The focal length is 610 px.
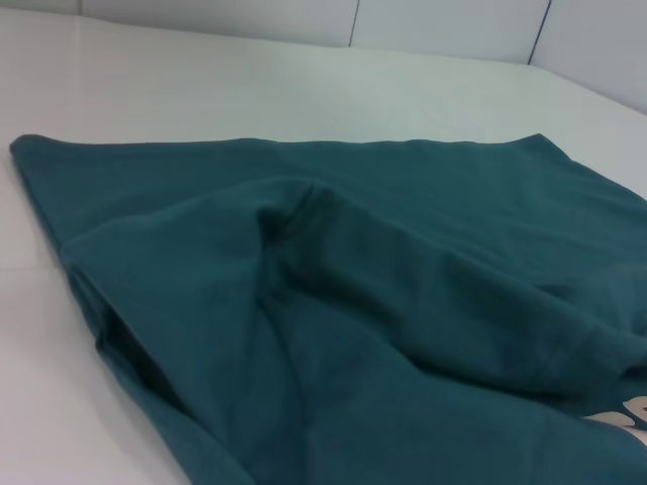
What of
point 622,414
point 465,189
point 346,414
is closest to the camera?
point 346,414

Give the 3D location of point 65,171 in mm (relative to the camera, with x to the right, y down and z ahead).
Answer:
(-167, -50, 412)

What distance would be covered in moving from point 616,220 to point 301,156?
277 millimetres

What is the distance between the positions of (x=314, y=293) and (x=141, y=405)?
110mm

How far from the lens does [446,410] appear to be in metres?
0.280

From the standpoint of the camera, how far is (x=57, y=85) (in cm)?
56.6

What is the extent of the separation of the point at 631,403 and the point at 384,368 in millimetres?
131

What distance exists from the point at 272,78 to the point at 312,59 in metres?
0.142

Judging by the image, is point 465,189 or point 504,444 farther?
point 465,189

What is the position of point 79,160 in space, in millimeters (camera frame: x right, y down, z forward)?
(-164, -60, 430)

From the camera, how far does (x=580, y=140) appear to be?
75.7 centimetres

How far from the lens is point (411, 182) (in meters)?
0.527

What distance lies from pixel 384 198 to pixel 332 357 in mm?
220

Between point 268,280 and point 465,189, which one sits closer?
point 268,280

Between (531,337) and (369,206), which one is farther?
(369,206)

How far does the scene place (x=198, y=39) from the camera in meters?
0.819

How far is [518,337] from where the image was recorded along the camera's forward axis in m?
0.310

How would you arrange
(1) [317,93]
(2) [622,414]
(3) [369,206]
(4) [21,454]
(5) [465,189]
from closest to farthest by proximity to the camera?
(4) [21,454] → (2) [622,414] → (3) [369,206] → (5) [465,189] → (1) [317,93]

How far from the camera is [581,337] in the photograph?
0.993ft

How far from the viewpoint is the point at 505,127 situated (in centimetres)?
74.0

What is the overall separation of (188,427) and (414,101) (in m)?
0.604

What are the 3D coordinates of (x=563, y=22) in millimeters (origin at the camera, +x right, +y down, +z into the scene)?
(429, -391, 1084)

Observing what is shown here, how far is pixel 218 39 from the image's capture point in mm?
840
